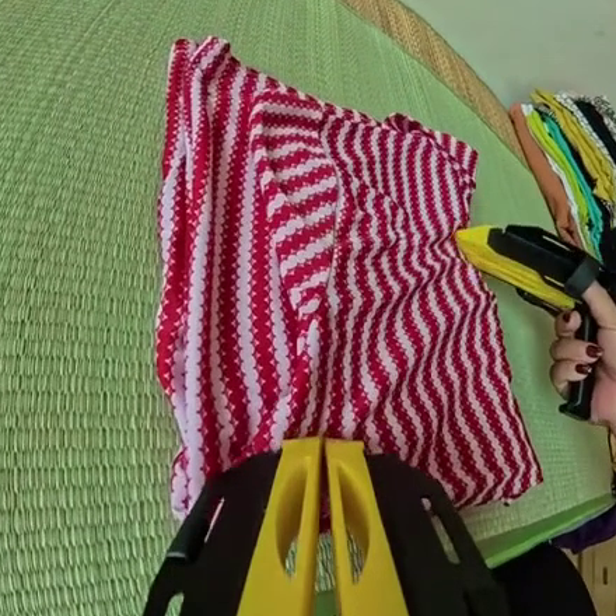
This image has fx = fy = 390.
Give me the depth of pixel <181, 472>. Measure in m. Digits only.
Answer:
0.186
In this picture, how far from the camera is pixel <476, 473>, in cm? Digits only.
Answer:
29.7
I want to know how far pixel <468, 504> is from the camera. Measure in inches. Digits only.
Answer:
11.6
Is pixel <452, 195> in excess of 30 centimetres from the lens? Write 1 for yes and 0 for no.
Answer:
1
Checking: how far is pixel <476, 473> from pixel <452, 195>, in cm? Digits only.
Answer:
31.1
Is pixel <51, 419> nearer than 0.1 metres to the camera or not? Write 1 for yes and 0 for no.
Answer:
0
